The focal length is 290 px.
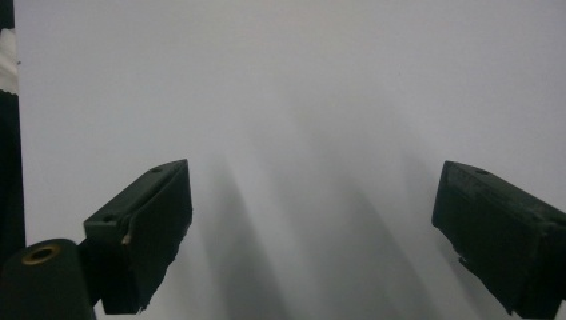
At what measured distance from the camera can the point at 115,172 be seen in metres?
0.14

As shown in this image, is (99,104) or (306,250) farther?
(99,104)

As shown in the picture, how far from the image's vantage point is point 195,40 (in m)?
0.18

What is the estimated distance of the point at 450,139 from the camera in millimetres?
140

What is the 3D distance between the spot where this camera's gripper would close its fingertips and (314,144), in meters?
0.03

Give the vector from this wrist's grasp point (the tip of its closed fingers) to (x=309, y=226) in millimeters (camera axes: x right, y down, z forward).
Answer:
(3, 22, 12)

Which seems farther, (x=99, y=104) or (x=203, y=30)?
(x=203, y=30)

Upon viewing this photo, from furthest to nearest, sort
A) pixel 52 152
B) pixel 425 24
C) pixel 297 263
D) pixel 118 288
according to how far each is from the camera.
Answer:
pixel 425 24 > pixel 52 152 > pixel 297 263 > pixel 118 288

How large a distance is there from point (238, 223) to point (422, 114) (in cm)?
10.6

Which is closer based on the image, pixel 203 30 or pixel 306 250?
pixel 306 250

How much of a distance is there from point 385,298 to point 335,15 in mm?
163

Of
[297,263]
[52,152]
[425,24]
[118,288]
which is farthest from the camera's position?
[425,24]

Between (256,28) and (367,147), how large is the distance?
104 mm

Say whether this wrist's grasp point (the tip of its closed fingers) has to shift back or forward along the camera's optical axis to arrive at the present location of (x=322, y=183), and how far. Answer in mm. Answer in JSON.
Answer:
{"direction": "forward", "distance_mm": 20}

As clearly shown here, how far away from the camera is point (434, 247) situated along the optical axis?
0.387 ft

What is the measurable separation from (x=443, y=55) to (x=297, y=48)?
85mm

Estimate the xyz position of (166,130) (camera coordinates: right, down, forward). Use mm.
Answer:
(-60, -15, 149)

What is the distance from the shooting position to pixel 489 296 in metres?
0.11

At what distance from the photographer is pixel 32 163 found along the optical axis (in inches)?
5.60

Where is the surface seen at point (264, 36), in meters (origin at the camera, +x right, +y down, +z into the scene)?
(-0.011, -0.076, 0.178)

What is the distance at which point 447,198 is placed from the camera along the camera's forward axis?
0.09m

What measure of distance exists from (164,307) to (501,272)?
11.1 cm

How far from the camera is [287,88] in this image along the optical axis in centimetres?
15.8

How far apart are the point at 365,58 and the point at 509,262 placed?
0.429 ft

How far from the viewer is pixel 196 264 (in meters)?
0.12

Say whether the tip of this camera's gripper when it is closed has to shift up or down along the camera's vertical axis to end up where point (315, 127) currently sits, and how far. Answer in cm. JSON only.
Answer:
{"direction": "up", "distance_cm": 2.3}

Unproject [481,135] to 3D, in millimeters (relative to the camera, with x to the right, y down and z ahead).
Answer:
(97, -12, 141)
